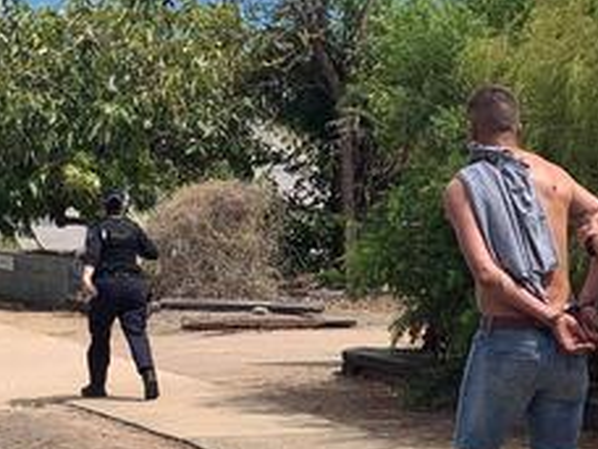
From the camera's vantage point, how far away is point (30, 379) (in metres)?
14.9

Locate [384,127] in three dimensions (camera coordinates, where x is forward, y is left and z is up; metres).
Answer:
(12.40, -0.69, 0.79)

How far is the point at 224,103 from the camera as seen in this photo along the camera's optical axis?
2778 centimetres

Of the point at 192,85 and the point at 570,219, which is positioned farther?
the point at 192,85

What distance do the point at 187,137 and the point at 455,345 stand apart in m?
16.8

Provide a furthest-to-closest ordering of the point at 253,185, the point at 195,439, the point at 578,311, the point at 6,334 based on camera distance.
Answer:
1. the point at 253,185
2. the point at 6,334
3. the point at 195,439
4. the point at 578,311

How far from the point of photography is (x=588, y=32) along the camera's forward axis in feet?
32.6

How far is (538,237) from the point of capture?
17.1 feet

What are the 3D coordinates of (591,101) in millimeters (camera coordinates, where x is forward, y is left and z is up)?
(9724, -1883, 799)

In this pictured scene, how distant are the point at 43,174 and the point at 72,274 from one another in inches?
90.1

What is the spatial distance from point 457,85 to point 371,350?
3219 mm

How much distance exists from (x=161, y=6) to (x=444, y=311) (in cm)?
1819

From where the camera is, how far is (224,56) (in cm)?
2755

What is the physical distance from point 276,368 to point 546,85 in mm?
6014

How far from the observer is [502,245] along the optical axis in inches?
204

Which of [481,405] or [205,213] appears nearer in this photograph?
[481,405]

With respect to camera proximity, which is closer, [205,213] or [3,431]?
[3,431]

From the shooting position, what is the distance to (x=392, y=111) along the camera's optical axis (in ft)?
39.7

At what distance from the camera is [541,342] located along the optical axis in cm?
512

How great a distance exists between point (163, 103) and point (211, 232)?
4.42 m

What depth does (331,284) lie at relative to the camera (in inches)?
900

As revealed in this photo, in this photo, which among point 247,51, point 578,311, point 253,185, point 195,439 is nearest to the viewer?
point 578,311

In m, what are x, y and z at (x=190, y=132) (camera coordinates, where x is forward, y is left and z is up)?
(27.21, 1.89, 1.61)
